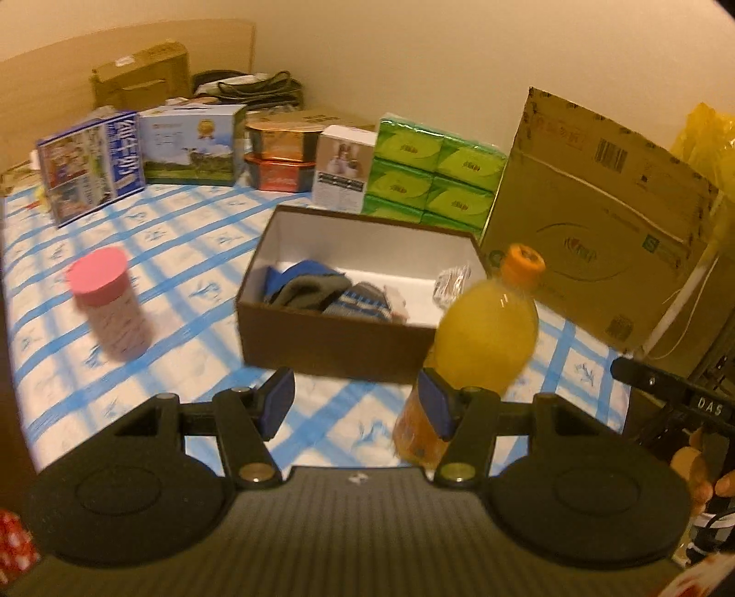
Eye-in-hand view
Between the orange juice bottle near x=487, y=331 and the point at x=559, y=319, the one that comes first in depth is the orange juice bottle near x=487, y=331.
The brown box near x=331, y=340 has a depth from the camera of 15.4 in.
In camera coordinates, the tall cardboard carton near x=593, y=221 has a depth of 19.7 in.
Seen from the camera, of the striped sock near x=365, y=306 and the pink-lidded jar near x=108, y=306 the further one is the striped sock.
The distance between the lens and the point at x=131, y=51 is 38.1 in.
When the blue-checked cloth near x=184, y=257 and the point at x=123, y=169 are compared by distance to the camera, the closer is the blue-checked cloth near x=184, y=257.
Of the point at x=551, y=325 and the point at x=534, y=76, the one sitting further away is the point at x=534, y=76.
